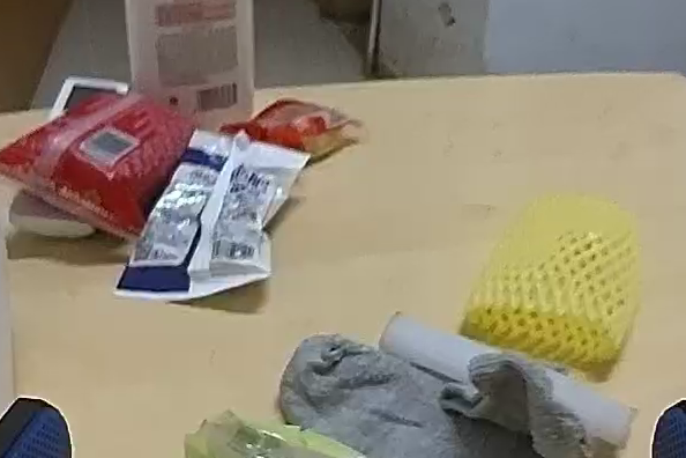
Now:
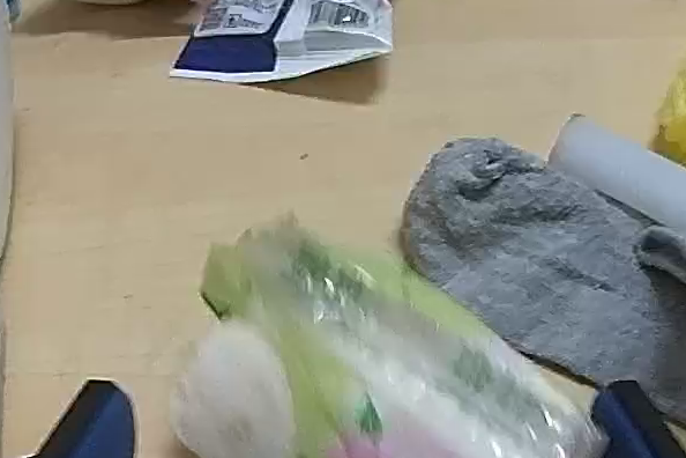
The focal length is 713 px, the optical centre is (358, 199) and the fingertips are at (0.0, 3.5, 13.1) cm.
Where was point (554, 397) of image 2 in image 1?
out of view
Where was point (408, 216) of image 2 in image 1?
[282, 388]
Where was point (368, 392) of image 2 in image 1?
out of view
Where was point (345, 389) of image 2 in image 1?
out of view
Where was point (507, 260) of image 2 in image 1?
[348, 412]
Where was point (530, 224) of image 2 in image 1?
[362, 388]
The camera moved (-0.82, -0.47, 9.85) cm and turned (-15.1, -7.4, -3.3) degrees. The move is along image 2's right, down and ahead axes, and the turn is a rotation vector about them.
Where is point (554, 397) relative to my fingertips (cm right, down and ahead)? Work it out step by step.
Same point in image 1: out of view, so can't triangulate
Estimated depth: about 11.3 cm
Right of the camera: about 3.3 cm
Down from the camera: about 3.3 cm
From the fingertips = (right, down, depth) - fingertips = (3.3, 3.3, 11.3) - (0.0, 3.5, 13.1) = (3.3, -0.2, -1.8) cm
Is that point where the fingertips would close? maybe
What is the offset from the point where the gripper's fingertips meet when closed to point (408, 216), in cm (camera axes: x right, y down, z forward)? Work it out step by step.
Same point in image 1: (282, 388)
Lens distortion: too large to triangulate
Estimated depth: about 18.1 cm
Right of the camera = (x - centre x) * depth / focal length = (408 - 358) * 18.1 / 713 = 1.3 cm
Down from the camera = (y - centre y) * depth / focal length = (216 - 199) * 18.1 / 713 = 0.4 cm
From the fingertips = (right, down, depth) - fingertips = (1.3, 0.4, 18.1) - (0.0, 3.5, 13.1) = (1.3, -3.1, 5.0) cm
Is that point where the fingertips would close? no
